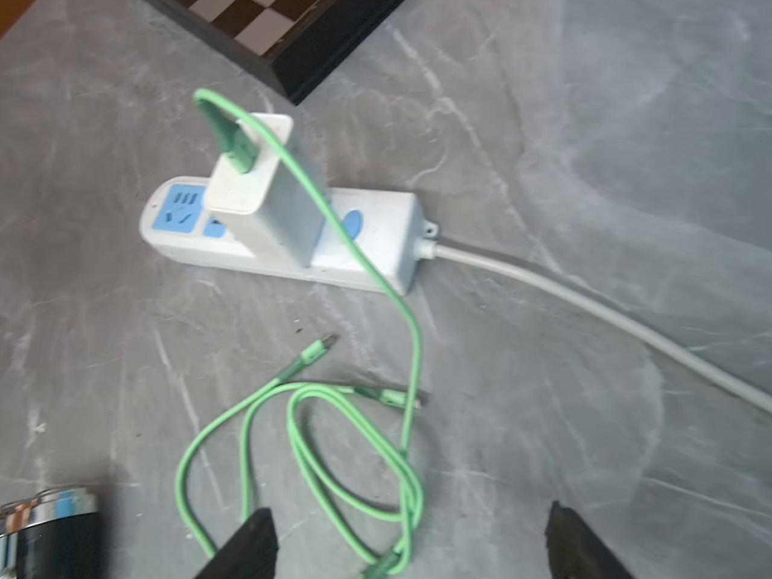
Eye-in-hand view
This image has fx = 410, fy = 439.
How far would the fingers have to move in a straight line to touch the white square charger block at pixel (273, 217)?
~14.7 centimetres
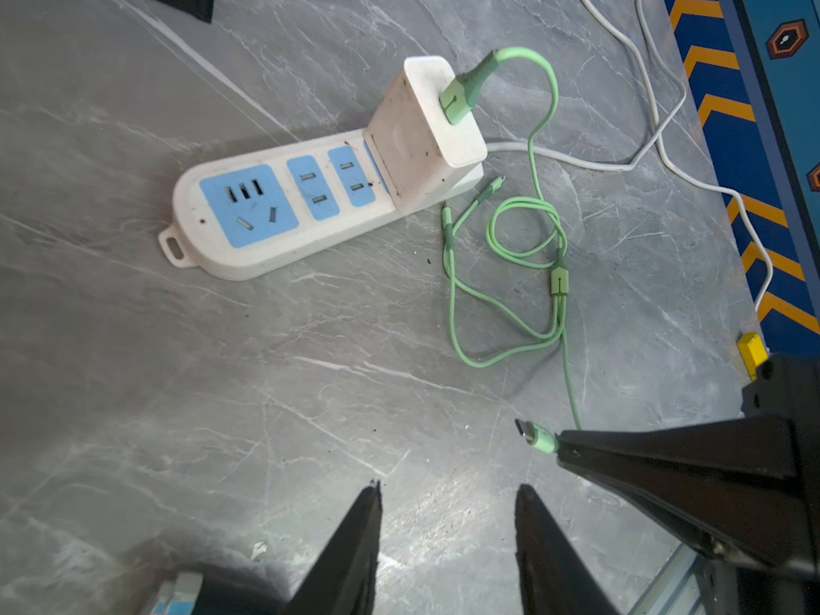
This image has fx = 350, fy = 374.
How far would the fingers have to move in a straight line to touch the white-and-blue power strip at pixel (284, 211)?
~15.5 centimetres
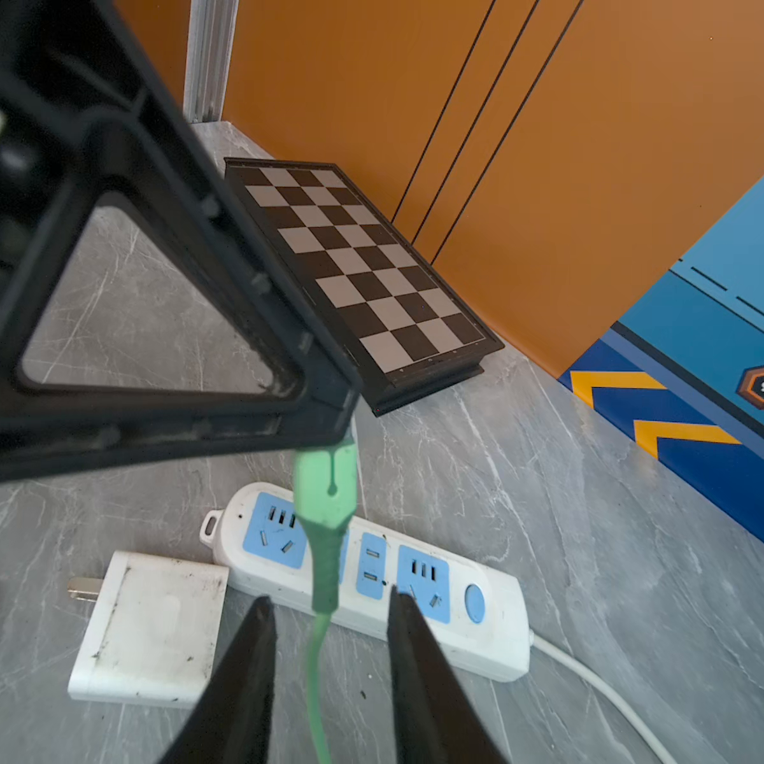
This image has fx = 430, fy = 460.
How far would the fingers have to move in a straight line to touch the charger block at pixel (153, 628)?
~13.7 centimetres
